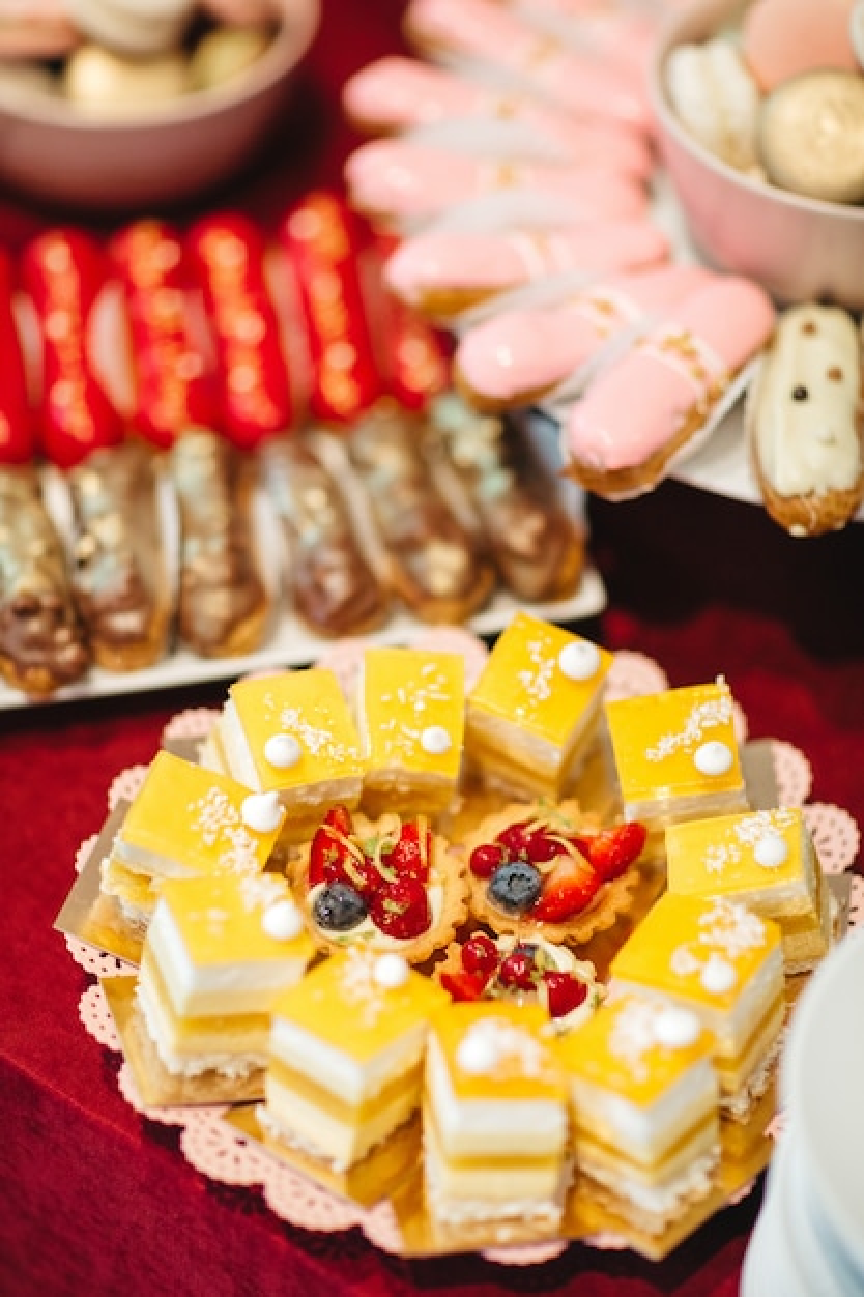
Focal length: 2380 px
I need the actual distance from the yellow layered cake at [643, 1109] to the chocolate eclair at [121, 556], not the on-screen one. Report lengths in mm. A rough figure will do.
My estimate is 328 millimetres.
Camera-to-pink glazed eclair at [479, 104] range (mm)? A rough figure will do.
It's 1018 millimetres away.
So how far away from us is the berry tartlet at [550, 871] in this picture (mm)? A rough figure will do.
784 millimetres from the camera.
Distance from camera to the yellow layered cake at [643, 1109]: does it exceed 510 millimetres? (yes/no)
Yes.
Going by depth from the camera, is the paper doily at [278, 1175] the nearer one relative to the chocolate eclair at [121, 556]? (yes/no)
Yes.
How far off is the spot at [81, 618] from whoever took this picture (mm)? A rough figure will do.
904 millimetres or so.
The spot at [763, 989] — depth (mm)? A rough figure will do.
Close to 733 millimetres.
